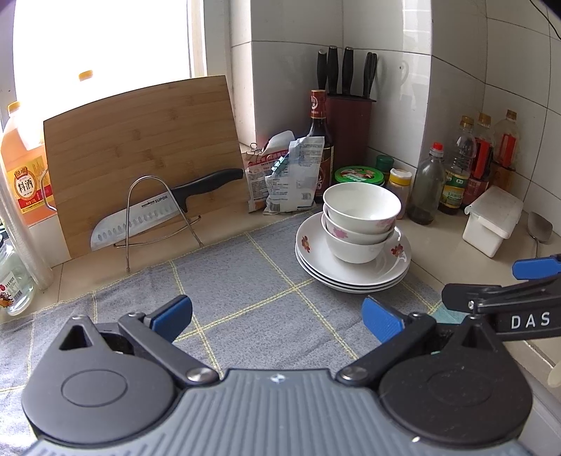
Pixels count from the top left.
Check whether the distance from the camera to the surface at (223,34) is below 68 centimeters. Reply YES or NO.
YES
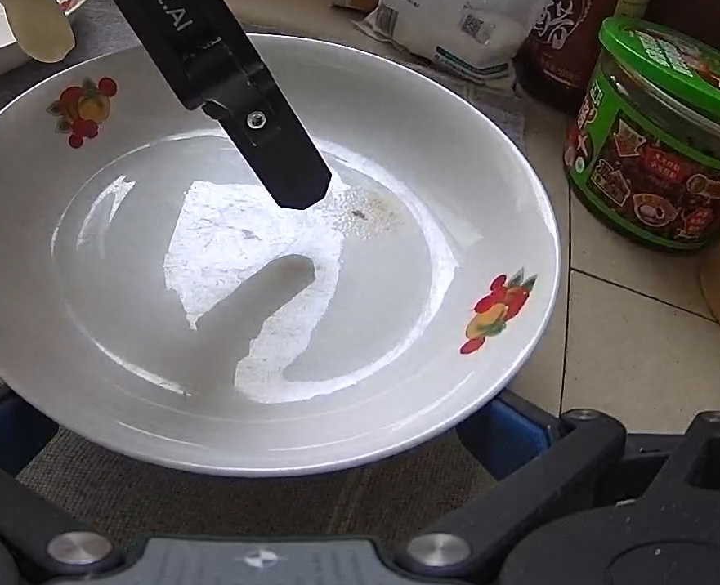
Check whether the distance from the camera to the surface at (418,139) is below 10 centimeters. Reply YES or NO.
NO
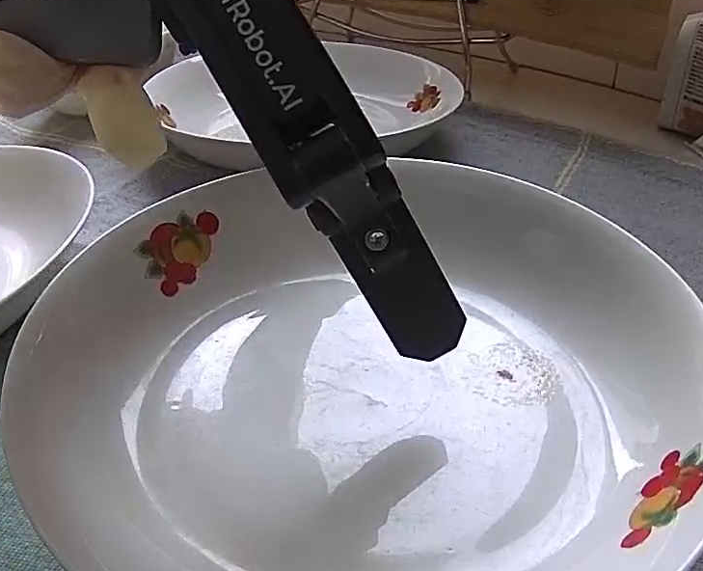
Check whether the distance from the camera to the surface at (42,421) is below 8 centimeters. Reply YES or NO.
NO
